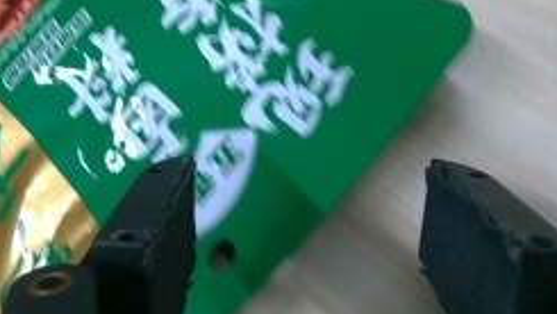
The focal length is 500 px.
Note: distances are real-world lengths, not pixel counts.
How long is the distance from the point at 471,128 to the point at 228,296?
0.242ft

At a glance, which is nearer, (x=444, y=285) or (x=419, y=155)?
(x=444, y=285)

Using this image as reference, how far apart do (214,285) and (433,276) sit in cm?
5.1

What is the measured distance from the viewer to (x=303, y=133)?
0.126 metres

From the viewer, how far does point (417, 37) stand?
12.2 centimetres

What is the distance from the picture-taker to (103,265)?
0.067 m

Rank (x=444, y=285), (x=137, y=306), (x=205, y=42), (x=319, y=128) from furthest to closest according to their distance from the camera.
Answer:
(x=205, y=42), (x=319, y=128), (x=444, y=285), (x=137, y=306)

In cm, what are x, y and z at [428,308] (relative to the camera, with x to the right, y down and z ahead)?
(3.5, 3.6, 11.8)

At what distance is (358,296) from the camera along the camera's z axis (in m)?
0.123

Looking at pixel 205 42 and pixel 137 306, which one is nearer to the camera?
pixel 137 306

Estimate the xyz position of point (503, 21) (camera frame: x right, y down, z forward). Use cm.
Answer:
(6.0, -3.6, 13.3)

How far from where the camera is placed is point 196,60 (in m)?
0.144

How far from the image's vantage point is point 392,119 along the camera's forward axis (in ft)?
0.388

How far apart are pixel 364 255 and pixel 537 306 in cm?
5.8

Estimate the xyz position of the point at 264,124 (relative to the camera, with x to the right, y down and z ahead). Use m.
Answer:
(-0.004, -0.009, 0.131)

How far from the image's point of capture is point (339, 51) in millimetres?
130

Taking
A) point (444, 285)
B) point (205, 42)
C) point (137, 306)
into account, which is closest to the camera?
point (137, 306)

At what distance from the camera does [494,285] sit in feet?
0.242

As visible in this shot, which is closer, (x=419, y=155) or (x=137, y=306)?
(x=137, y=306)

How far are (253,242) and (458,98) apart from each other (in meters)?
0.065

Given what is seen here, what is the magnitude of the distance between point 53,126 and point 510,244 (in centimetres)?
13.4

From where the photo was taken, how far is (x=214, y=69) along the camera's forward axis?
142mm

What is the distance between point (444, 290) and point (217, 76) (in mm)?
85
